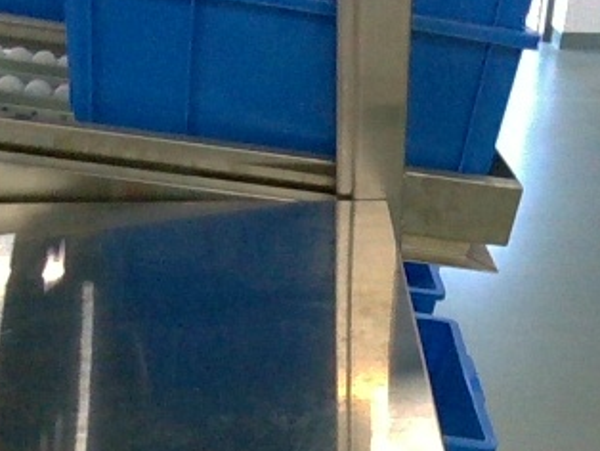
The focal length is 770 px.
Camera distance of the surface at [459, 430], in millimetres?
993 mm

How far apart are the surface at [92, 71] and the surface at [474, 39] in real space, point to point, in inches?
15.3 in

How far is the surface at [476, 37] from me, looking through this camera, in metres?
0.773 m

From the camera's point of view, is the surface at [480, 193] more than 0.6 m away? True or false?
true

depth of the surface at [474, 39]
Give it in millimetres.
775 mm

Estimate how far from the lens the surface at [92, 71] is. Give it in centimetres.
82.3 cm

